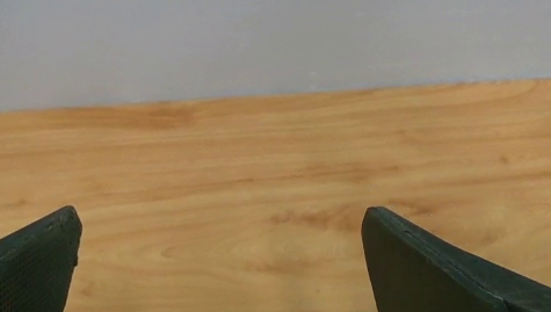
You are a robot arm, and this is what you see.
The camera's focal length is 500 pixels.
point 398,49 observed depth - 46.1cm.
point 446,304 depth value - 9.8cm.
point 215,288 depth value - 33.5cm.
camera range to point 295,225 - 37.8cm.
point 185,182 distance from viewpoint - 38.4cm.
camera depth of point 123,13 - 35.8cm.
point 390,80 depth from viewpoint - 49.0cm.
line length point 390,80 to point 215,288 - 26.8cm.
